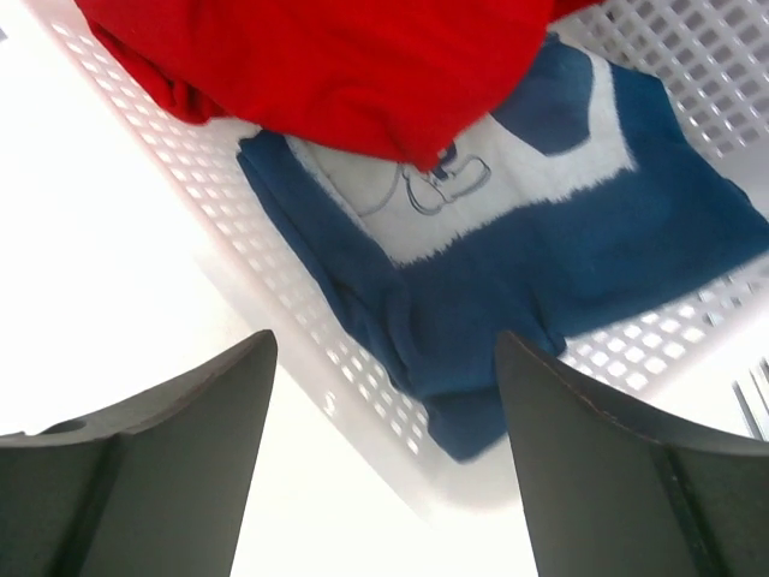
**Question:** left or right to line up w/ the red t-shirt seen at (361, 60)?
**Answer:** left

**Question:** Is the white lattice basket seen at (156, 155) to the gripper's left or to its right?
**Answer:** left

**Question:** With respect to the gripper, is the navy blue t-shirt seen at (578, 275) located on the left or on the right?
**Answer:** right

**Question:** How far in front of the end effector tip, along its axis, is the red t-shirt seen at (361, 60)? No need to be exact.
**Answer:** about 6 inches

**Question:** Advance the TCP 5 inches along its approach direction: would it remain short of the navy blue t-shirt seen at (578, 275)?
**Answer:** no

